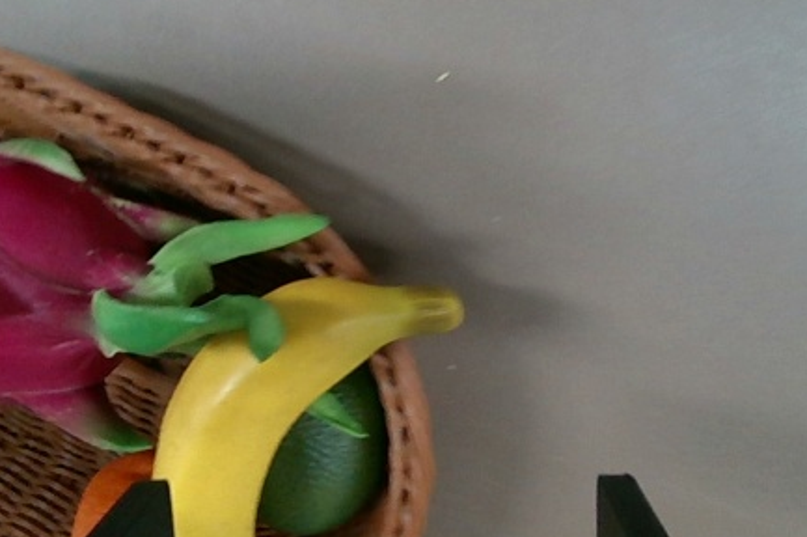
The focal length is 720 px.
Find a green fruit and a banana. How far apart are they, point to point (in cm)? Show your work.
Green fruit: at (327, 472), depth ≈ 27.9 cm
Banana: at (235, 403), depth ≈ 23.7 cm
Gap in the image plane ≈ 4.4 cm
Depth gap = 27.9 − 23.7 = 4.2 cm
Straight-line distance = √(gap in the image plane² + depth gap²) = √(4.4² + 4.2²) = 6.1 cm
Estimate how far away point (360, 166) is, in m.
0.332
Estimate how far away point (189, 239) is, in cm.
24.4
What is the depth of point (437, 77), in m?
0.318
